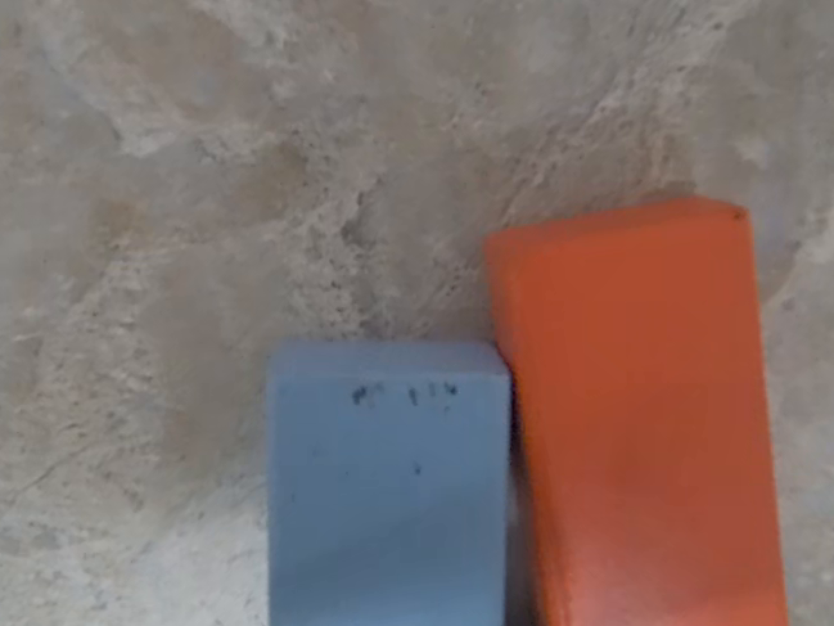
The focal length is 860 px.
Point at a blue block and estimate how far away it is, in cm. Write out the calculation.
Position in the image: (382, 415)
Opposite edges: (270, 607), (503, 607)
Span in the image = 503 - 270 = 233 px
Physical span ≈ 2.9 cm
Depth = focal length · physical span / span in the image = 860 · 2.9 / 233 = 10.7 cm
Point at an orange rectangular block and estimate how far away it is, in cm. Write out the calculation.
Position in the image: (621, 298)
Opposite edges: (527, 483), (769, 452)
Span in the image = √((769 - 527)² + (483 - 452)²) = 244 px
Physical span ≈ 3.0 cm
Depth = focal length · physical span / span in the image = 860 · 3.0 / 244 = 10.6 cm
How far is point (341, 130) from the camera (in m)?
0.11
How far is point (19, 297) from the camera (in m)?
0.11
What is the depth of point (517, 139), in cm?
11.5
